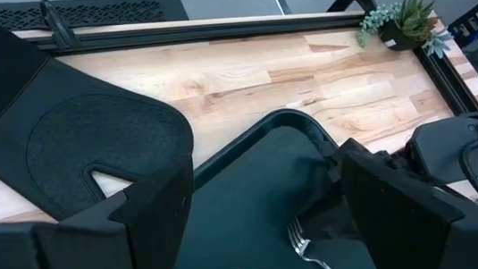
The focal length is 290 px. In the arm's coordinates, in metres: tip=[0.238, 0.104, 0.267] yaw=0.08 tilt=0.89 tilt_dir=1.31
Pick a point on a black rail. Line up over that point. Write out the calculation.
Black rail: pixel (176, 30)
Where the gripper would land: (160, 231)
Error right in the picture: about -0.013 m (measured parallel to the ground, though from here the point appears right of the landing spot)
Error up in the picture: about 0.303 m
Picture right, in the arm's axes = (cos(yaw), sin(yaw)) = (cos(0.08), sin(0.08)) = (0.997, 0.080)
Picture up, in the arm's axes = (-sin(yaw), cos(yaw)) = (-0.080, 0.997)
Move = error right * picture right + error up * picture up = -0.013 * (0.997, 0.080) + 0.303 * (-0.080, 0.997) = (-0.037, 0.301) m
New position = tip + move = (0.238, 0.104) + (-0.037, 0.301) = (0.201, 0.405) m
Length of the move = sqrt((-0.037)^2 + 0.301^2) = 0.303 m
Lined up before moving (within 0.02 m)? 0.303 >= 0.02, so no
